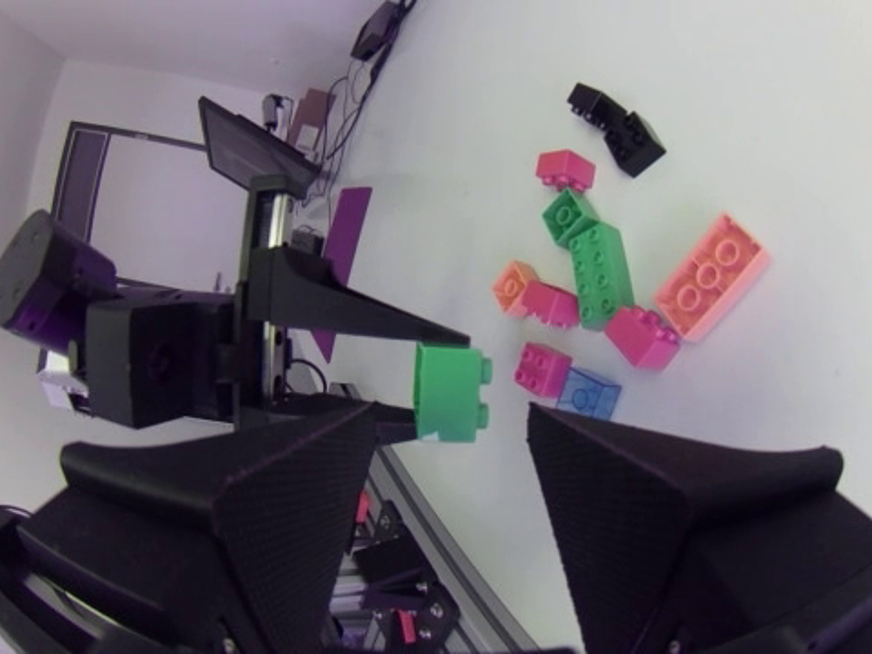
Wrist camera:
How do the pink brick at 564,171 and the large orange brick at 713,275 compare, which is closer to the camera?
large orange brick
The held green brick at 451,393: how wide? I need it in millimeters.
25
